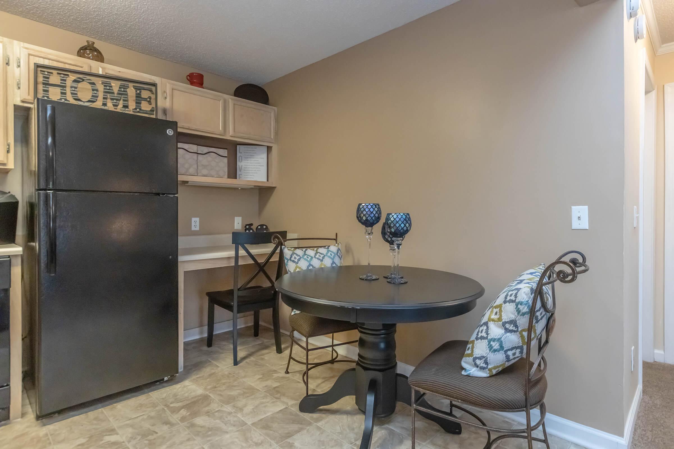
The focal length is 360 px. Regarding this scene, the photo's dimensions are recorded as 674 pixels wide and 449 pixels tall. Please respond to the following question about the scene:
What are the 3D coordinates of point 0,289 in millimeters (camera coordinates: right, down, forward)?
(-1708, 332, 1843)

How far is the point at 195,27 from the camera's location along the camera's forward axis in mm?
2486

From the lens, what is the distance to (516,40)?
6.36ft

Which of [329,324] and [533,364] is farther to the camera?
[329,324]

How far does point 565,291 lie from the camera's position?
70.2 inches

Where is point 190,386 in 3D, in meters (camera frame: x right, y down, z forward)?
(-0.93, 1.03, 2.30)

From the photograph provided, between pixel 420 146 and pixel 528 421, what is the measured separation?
1.63 metres

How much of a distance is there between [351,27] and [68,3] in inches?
69.0

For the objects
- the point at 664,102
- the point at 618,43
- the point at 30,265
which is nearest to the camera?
the point at 618,43

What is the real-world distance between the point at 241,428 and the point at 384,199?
163cm

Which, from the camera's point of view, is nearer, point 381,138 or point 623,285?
point 623,285

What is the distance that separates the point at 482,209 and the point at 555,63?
0.81m

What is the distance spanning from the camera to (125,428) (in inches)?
72.3

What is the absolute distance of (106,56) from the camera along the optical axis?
107 inches

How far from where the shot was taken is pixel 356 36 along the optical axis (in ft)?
8.60

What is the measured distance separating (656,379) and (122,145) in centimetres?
365

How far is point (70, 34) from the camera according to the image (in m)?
2.57

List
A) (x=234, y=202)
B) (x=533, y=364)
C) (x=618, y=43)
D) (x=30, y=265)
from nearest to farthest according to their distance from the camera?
(x=533, y=364) → (x=618, y=43) → (x=30, y=265) → (x=234, y=202)

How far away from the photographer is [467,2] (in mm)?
2129

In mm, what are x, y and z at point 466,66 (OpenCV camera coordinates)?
(762, -936, 2141)

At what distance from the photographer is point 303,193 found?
319 cm

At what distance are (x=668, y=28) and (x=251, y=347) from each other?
3699mm

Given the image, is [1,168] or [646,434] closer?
[646,434]
